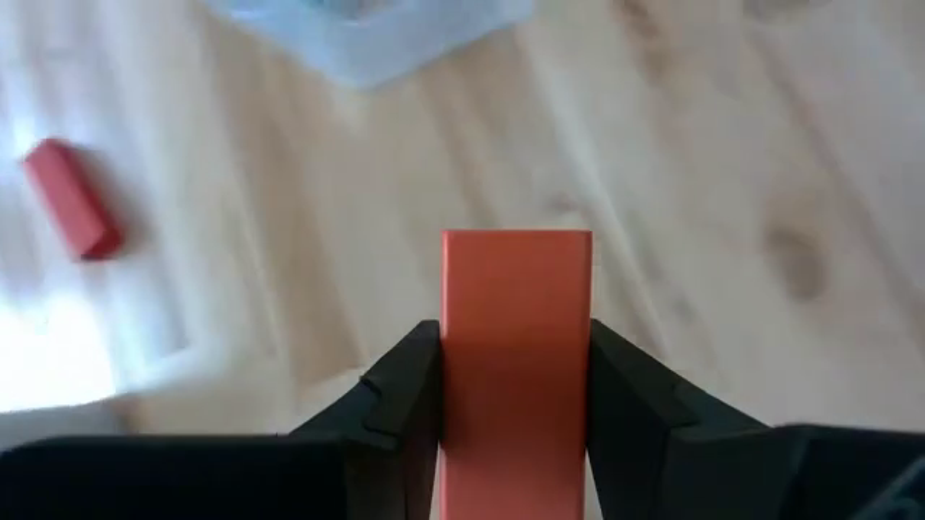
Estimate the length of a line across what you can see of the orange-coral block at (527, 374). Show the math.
True span ≈ 2.7 cm
Edges: (444, 374), (586, 374)
Apparent span = 586 - 444 = 142 px
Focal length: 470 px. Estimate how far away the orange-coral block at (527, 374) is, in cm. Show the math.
Distance from the camera = focal length * true span / apparent span = 470 * 2.7 / 142 = 8.9 cm
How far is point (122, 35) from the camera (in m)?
0.275
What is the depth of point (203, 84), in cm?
25.9
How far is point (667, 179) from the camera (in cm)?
19.8
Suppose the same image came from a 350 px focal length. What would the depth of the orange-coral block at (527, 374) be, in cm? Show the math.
Distance from the camera = focal length * true span / apparent span = 350 * 2.7 / 142 = 6.7 cm
